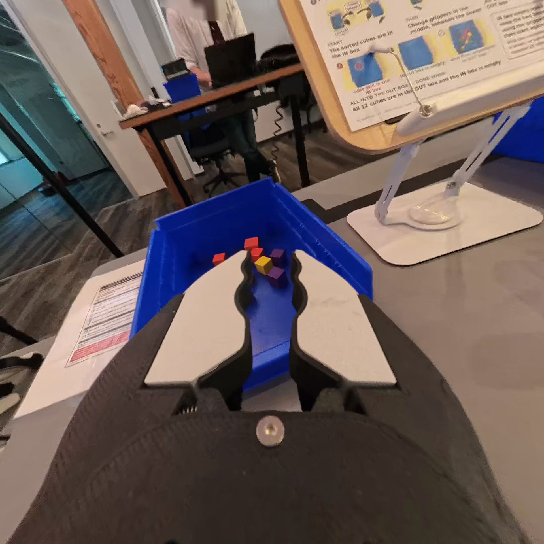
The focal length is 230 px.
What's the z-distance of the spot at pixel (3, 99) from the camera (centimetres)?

359.5

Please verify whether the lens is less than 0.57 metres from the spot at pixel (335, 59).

yes

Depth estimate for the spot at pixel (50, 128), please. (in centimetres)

404.5

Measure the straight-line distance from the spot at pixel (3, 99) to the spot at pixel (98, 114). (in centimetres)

218.7

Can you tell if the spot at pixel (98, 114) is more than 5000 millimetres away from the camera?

no

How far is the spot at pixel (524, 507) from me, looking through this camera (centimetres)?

14.7

